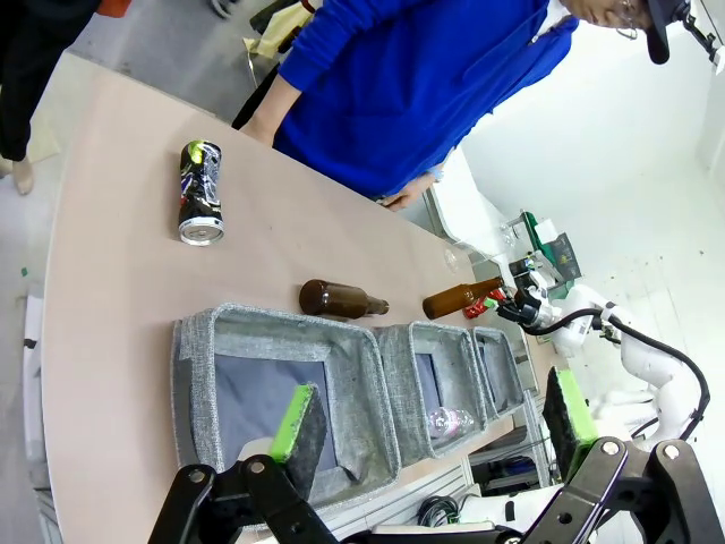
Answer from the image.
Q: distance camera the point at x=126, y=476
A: about 0.314 metres
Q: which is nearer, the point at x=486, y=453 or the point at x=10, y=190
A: the point at x=10, y=190
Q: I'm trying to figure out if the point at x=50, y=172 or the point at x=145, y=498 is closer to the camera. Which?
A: the point at x=145, y=498
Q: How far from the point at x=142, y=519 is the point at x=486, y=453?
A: about 2.005 metres
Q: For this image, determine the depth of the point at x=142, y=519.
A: about 0.306 metres
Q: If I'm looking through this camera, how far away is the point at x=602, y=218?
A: about 3.335 metres
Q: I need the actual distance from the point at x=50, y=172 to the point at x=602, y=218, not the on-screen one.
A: about 3.984 metres
